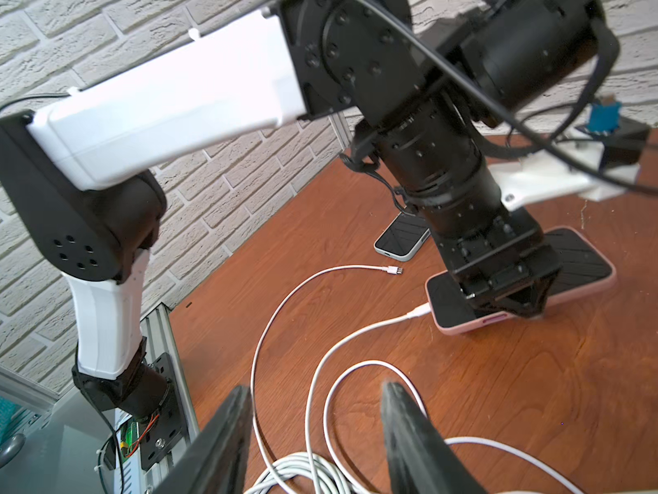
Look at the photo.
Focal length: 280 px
Which is nearer to the camera, would you say: the surface at (381, 365) or the surface at (148, 124)? Answer: The surface at (148, 124)
Tell me the distance from the viewpoint to the surface at (98, 418). Give it in cm. Answer: 51.3 centimetres
Roughly how far is the surface at (300, 472) from the surface at (556, 463) in the actual scene (cm)? Answer: 22.6 centimetres
